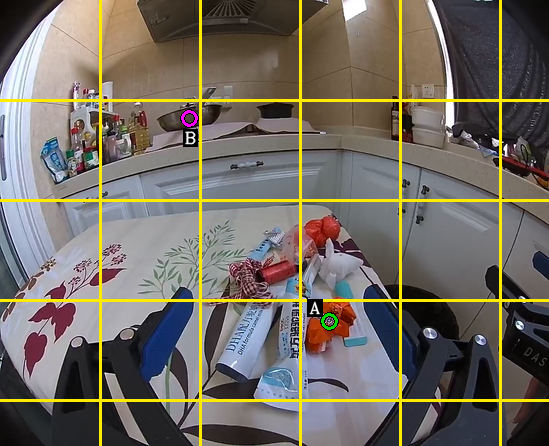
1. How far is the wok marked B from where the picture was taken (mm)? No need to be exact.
737 mm
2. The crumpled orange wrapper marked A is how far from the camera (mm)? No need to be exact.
172 mm
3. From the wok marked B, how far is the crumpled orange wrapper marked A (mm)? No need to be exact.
890 mm
